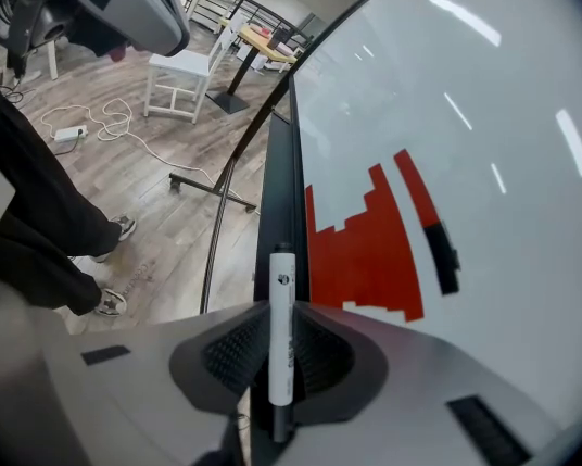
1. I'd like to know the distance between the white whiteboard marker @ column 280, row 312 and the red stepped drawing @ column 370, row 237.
Approximately 8.0cm.
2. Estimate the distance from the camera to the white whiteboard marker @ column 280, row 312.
Approximately 11.0cm.
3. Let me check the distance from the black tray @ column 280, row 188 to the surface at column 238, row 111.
Approximately 175.2cm.
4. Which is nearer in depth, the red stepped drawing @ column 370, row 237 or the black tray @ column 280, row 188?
The red stepped drawing.
